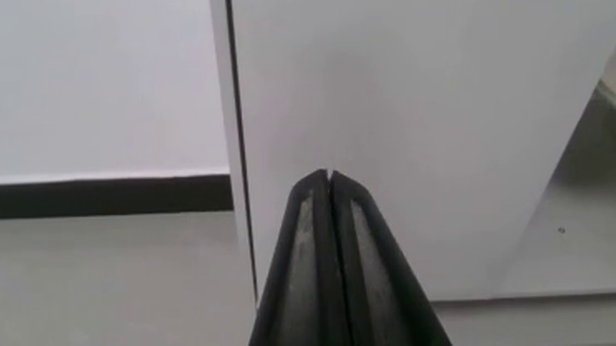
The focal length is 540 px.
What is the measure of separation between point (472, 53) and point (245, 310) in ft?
1.377

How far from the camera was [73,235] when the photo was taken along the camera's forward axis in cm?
68.9

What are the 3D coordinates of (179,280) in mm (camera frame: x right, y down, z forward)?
(-159, 132, 649)

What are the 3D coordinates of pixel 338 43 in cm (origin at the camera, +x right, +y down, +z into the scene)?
(1.6, -7.1, 30.6)

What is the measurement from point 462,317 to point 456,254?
0.661 feet

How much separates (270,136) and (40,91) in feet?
1.219

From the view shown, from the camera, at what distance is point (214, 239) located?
689mm

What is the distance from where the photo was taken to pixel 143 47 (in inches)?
22.17

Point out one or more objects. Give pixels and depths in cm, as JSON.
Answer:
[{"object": "grey tiled floor", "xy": [5, 340], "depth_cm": 59.0}]

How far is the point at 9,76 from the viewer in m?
0.574

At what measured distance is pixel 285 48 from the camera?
304mm

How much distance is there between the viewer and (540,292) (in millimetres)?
523

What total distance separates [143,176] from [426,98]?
1.455ft

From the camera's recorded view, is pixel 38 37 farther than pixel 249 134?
Yes

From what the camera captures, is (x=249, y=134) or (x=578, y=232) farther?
(x=578, y=232)

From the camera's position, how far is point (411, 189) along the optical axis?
0.391m

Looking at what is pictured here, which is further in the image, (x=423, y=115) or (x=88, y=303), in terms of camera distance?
(x=88, y=303)

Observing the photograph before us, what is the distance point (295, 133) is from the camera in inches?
13.64
